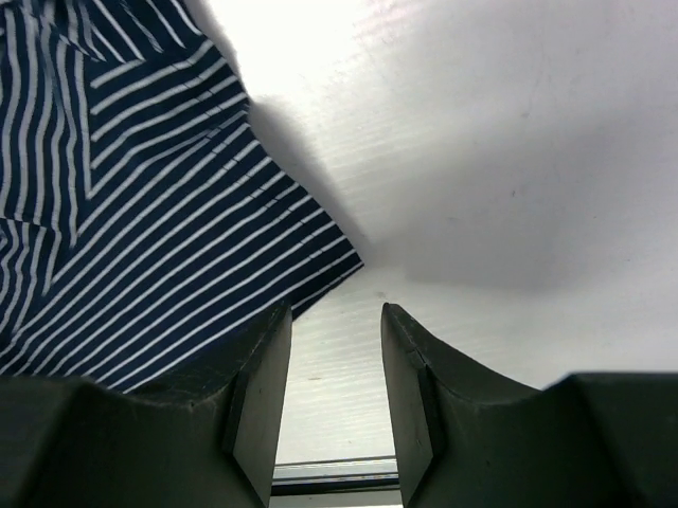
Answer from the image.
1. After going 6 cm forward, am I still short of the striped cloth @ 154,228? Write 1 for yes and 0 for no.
0
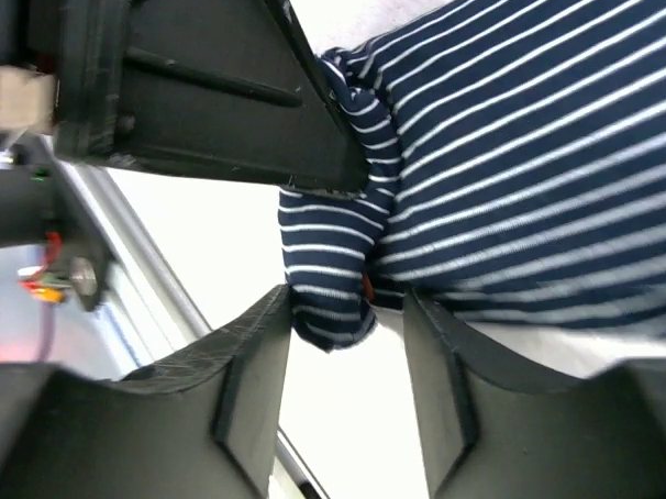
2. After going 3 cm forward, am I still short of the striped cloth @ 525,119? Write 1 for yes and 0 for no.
0
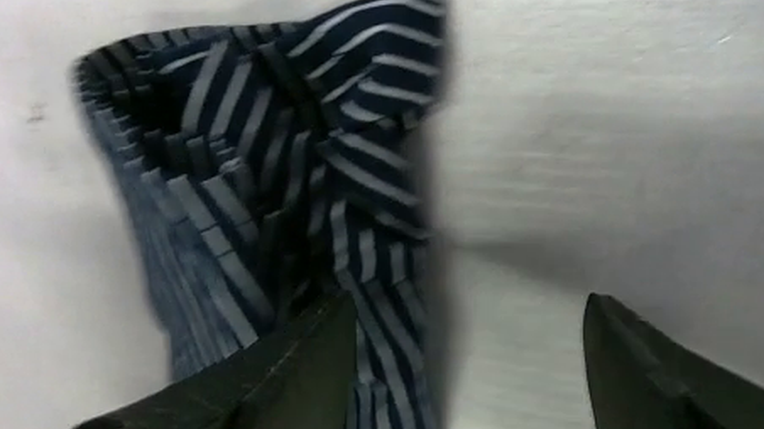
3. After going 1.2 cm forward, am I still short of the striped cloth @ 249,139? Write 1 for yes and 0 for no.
1
